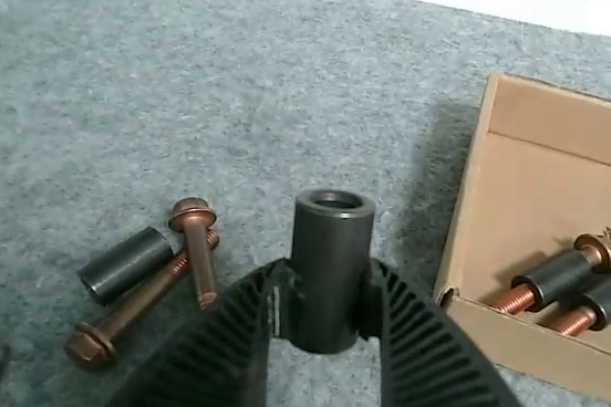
will need to grip the spare sleeve at (125, 263), how wide is it
In mm, please.

I'd estimate 18 mm.

Camera-to-spare sleeve at (125, 263) range in mm?

203 mm, roughly.

